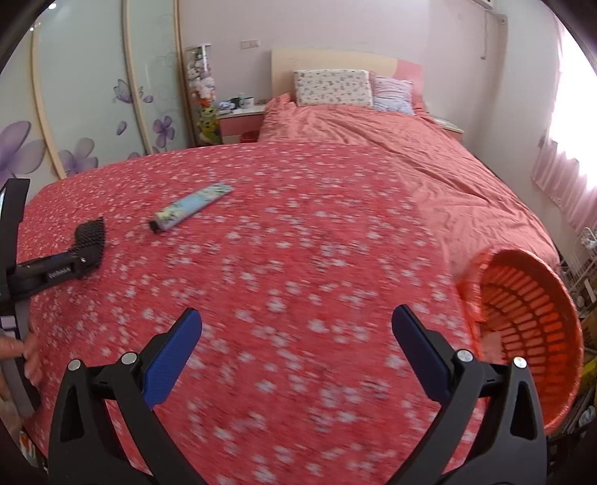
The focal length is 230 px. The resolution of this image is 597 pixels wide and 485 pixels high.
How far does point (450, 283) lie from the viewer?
0.185 m

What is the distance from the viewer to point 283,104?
1.503 m

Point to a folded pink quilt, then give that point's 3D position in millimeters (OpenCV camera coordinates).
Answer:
[373, 127], at (483, -753, 1288)

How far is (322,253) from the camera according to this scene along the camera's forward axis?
8.31 inches

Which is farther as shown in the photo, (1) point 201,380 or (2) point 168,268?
(2) point 168,268

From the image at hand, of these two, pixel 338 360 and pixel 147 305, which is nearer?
pixel 338 360

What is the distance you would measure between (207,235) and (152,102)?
169.9 cm

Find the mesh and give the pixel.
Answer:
[89, 237]

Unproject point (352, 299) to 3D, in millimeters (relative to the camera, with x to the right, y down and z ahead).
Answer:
(44, 45, 177)

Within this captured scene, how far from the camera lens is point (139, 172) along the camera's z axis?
35.3 centimetres

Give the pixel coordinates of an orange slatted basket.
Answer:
(529, 317)

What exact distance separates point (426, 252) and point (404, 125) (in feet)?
5.095

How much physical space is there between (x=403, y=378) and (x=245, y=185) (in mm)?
280

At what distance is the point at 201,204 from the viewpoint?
252 millimetres

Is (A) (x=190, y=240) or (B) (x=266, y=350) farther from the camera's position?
(A) (x=190, y=240)

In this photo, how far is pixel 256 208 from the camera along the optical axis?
0.852 feet

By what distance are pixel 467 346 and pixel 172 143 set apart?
211.4 centimetres

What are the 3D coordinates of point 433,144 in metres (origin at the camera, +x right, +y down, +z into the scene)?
(0.839, -0.620, 1.157)

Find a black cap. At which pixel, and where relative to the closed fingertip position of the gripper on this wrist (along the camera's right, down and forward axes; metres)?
(155, 227), offset (-0.163, -0.055, 0.095)

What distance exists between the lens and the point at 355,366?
14.0cm

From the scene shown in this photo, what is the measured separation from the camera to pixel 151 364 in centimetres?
6.0
